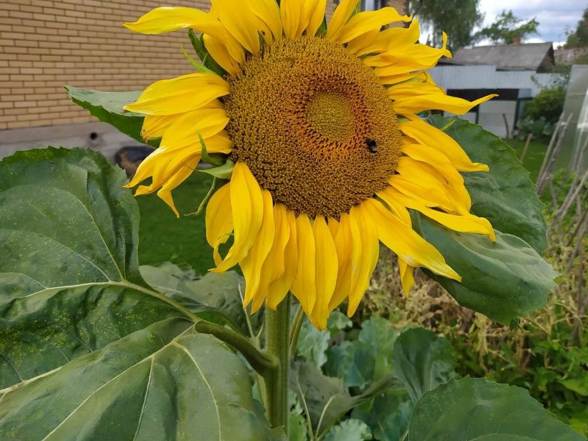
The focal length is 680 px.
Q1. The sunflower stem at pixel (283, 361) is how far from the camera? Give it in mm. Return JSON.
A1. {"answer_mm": 706}

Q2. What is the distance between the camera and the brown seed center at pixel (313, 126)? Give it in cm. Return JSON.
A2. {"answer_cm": 65.6}

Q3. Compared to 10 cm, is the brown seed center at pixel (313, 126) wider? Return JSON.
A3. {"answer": true}

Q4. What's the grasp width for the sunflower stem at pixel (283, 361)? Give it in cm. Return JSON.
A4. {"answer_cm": 2.6}

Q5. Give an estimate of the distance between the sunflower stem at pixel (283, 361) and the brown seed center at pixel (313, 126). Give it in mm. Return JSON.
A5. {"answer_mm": 245}

